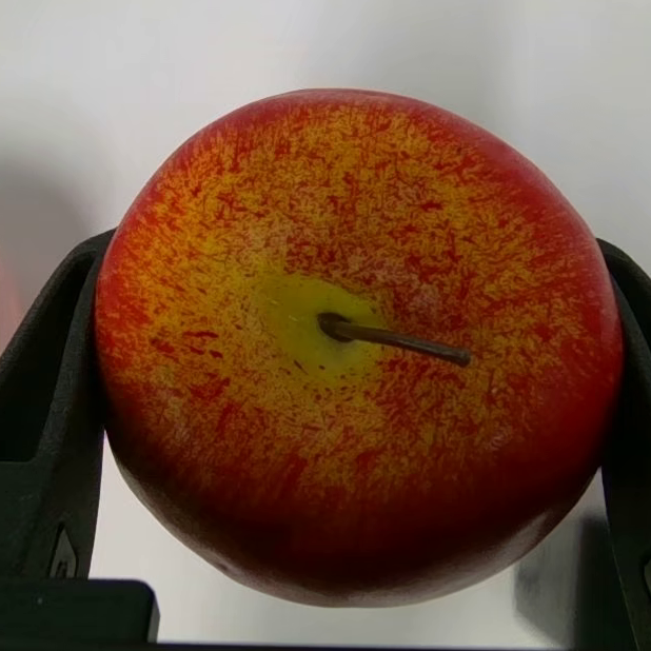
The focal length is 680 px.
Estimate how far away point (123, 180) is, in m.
0.363
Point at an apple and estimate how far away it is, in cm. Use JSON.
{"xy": [356, 323], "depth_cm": 8.9}
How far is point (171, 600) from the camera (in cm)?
27.3
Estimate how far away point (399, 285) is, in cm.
9.0
